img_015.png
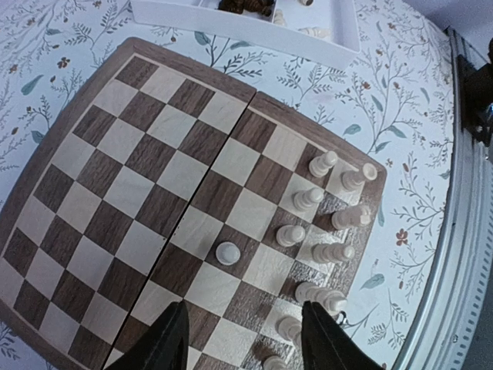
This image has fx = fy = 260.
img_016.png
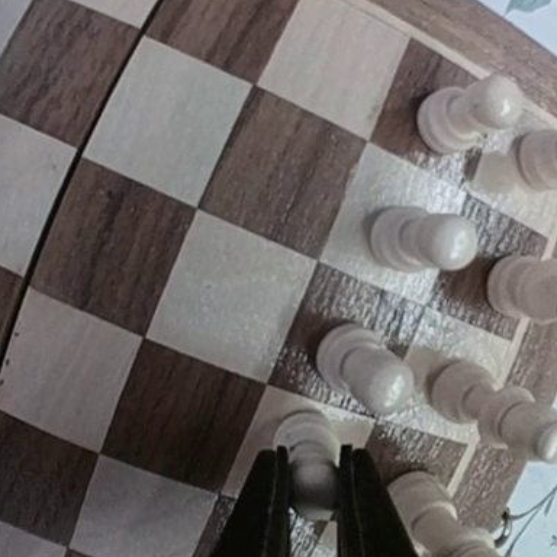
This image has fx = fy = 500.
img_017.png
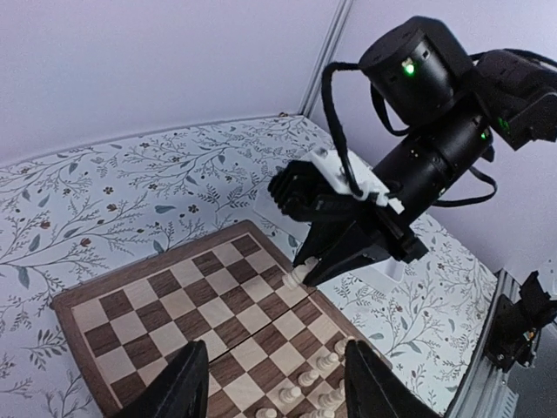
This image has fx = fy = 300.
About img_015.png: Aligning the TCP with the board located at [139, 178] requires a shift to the left.
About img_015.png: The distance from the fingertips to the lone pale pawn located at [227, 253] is three inches.
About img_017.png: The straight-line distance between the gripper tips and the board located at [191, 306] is nine inches.
